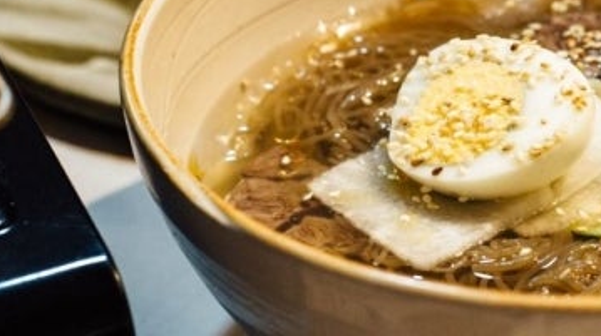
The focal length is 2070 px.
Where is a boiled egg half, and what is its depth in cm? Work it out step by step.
Position in the image: (489, 117)
Opposite edges: (390, 132), (595, 102)
Size in pixels = √((595 - 390)² + (132 - 102)²) = 207 px
Physical size ≈ 4.8 cm
Distance from the camera = focal length × physical size / size in pixels = 2070 × 4.8 / 207 = 48.0 cm
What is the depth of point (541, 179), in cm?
47.3
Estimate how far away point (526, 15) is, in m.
0.547
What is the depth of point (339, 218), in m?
0.479
